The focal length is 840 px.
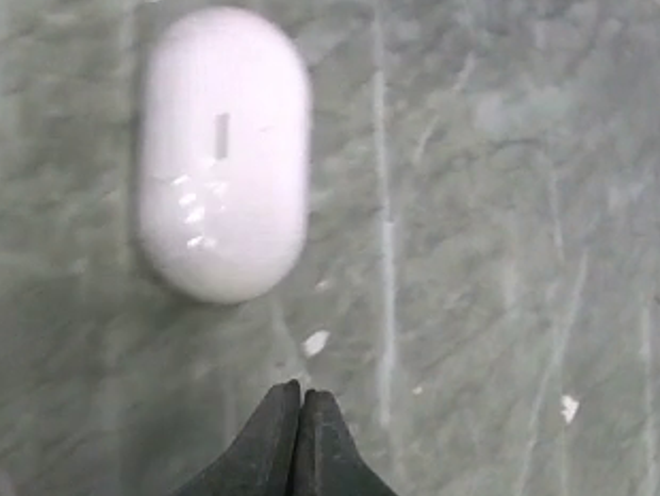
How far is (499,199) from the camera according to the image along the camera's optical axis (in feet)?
0.877

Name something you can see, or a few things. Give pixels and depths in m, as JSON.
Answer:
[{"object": "white oval charging case", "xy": [222, 152], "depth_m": 0.180}]

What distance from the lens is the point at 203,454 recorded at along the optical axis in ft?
0.642

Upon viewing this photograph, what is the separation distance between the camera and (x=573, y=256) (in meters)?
0.287

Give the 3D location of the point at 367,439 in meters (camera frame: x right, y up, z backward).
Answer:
(0.010, -0.053, -0.225)

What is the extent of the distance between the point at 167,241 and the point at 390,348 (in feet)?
0.268

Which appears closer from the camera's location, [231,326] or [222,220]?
[222,220]

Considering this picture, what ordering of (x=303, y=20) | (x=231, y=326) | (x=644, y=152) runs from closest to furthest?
(x=231, y=326)
(x=303, y=20)
(x=644, y=152)

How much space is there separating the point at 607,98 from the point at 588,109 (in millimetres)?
13

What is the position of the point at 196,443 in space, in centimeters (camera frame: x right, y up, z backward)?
(-3.1, -4.7, -19.5)

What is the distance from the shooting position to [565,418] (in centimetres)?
27.6

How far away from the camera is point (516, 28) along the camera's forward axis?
0.281 m

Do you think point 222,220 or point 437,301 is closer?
point 222,220

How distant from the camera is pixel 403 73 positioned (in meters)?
0.248

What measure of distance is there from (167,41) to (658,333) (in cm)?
21.9

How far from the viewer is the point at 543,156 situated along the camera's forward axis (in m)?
0.283

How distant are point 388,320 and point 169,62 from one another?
94 mm

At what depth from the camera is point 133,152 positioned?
19.5 centimetres
